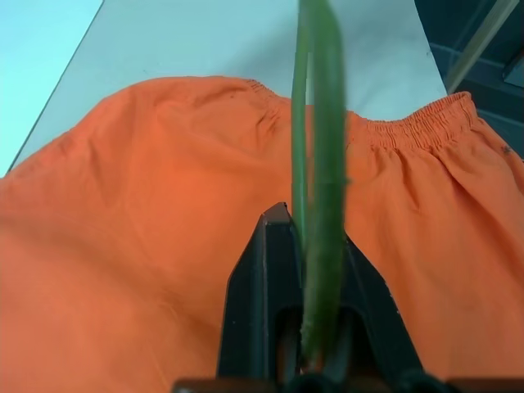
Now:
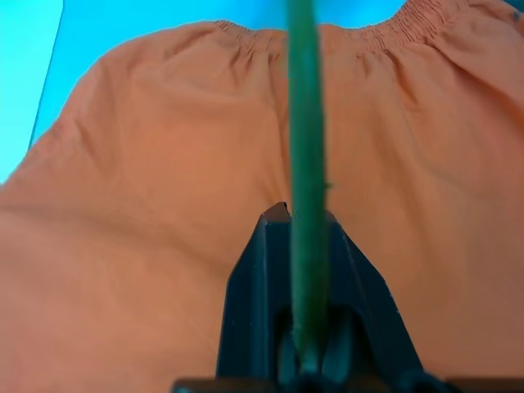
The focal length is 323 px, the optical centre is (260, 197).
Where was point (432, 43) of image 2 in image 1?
[437, 155]
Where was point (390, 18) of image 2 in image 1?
[402, 120]
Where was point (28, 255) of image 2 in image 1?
[0, 271]
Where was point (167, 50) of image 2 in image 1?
[197, 96]
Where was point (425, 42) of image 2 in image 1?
[431, 152]
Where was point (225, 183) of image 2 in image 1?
[228, 241]
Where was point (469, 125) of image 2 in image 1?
[460, 238]
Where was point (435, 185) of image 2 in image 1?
[425, 288]
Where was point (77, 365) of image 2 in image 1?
out of view
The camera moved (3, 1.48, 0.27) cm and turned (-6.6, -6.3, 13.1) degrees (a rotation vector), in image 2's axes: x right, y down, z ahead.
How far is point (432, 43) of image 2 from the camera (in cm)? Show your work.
Match in image 1: (437, 155)
Lens distortion: small
With the camera's turn undone = (437, 155) rotated by (6.6, 6.3, -13.1) degrees = (472, 65)
Disparity in x = 472 − 432 = 40 px
Pixels from centre = 472 − 260 = 212 px
Depth = (focal length × move right − pixels from centre × move ahead) / disparity = (323 × 3 − 212 × 0.27) / 40 = (969 − 57.24) / 40 = 911.76 / 40 = 22.8 cm
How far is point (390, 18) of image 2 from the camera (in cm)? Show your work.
Match in image 1: (402, 120)
Lens distortion: small
With the camera's turn undone = (402, 120) rotated by (6.6, 6.3, -13.1) degrees = (425, 36)
Disparity in x = 425 − 390 = 35 px
Pixels from centre = 425 − 260 = 165 px
Depth = (focal length × move right − pixels from centre × move ahead) / disparity = (323 × 3 − 165 × 0.27) / 35 = (969 − 44.55) / 35 = 924.45 / 35 = 26.4 cm
